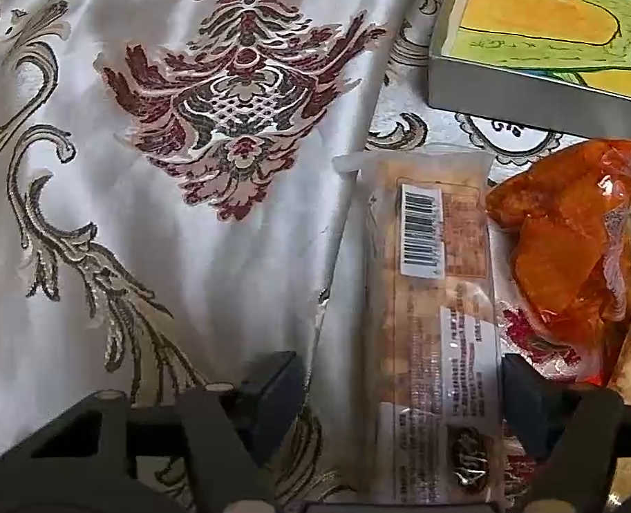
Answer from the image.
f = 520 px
The estimated depth of pixel column 259, row 220 from the camera is 198 mm.
Along the camera's viewing axis, pixel column 25, row 335 is 153 mm out.
Measured from the camera, pixel column 464, row 448 is 133 mm away.
Seen from the camera, pixel column 324, row 302 lies at a depth of 178 mm.
Pixel column 324, row 302 lies at a distance from pixel column 407, row 164 of about 55 mm.
Pixel column 259, row 220 lies at a distance from pixel column 586, row 209 of about 121 mm.
